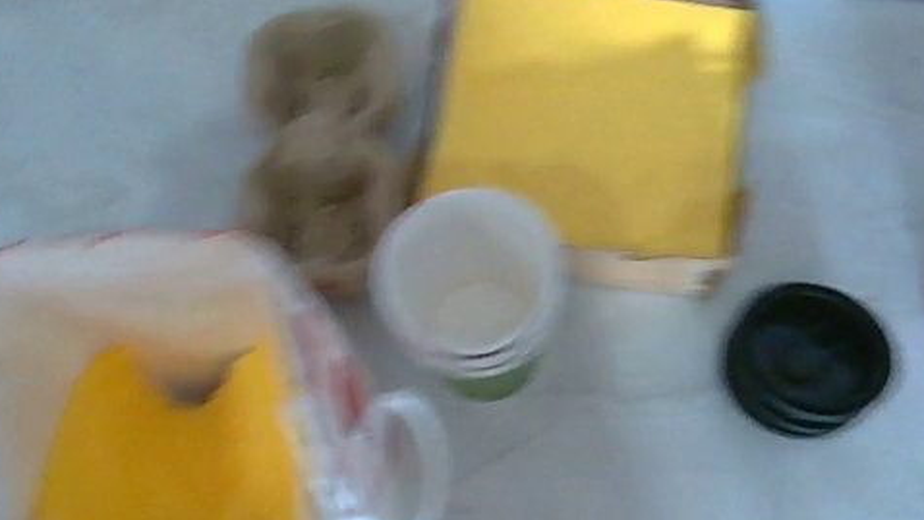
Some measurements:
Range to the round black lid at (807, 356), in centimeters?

44.8 cm

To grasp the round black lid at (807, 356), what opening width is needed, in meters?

0.084 m

